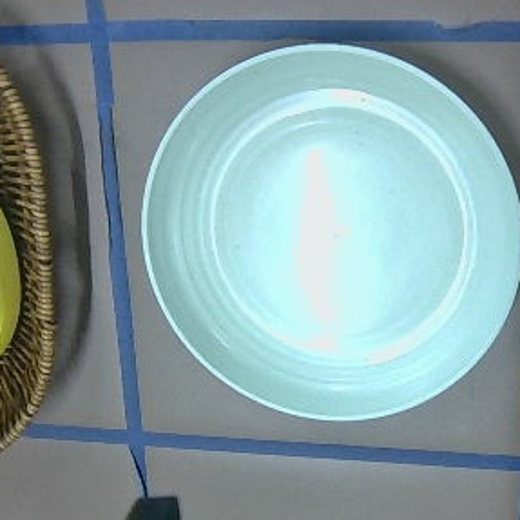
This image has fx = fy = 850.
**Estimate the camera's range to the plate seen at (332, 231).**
Approx. 44.8 cm

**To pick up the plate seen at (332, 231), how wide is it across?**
Approx. 19.6 cm

